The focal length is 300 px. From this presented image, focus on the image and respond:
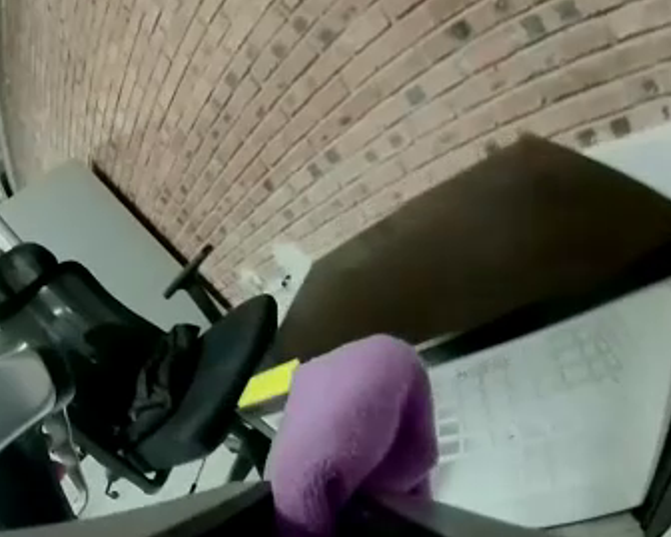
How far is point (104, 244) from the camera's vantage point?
1.207 meters

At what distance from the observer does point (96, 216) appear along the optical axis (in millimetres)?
1219

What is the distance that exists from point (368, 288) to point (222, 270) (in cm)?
126.1

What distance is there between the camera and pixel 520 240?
23.0 centimetres

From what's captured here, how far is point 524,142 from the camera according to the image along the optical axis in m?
0.385

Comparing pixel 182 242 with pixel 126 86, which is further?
pixel 182 242

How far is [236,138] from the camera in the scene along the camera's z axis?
0.934 meters

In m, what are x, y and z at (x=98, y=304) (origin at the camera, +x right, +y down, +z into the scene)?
(-0.785, 0.087, 0.830)

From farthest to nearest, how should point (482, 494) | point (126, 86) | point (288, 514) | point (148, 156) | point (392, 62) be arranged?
point (148, 156) → point (126, 86) → point (392, 62) → point (482, 494) → point (288, 514)

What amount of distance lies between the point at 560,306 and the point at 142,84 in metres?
1.299

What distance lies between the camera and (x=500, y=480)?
41.5 centimetres

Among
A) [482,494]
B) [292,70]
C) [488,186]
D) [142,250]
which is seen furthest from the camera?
[142,250]

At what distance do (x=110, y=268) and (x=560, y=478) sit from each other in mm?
1672

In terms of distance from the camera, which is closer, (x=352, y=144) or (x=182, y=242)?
(x=352, y=144)

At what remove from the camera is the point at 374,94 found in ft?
2.309

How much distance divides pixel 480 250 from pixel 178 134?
3.687ft

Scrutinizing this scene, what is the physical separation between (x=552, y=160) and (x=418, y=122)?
46.5 centimetres

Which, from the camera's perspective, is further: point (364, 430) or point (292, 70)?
point (292, 70)

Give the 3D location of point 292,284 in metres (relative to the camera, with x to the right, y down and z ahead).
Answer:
(-0.180, 0.065, 1.259)

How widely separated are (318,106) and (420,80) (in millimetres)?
265

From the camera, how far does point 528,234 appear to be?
230mm

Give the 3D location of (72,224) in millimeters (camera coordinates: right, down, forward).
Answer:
(-1193, -263, 1124)

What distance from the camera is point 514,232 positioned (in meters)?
0.245
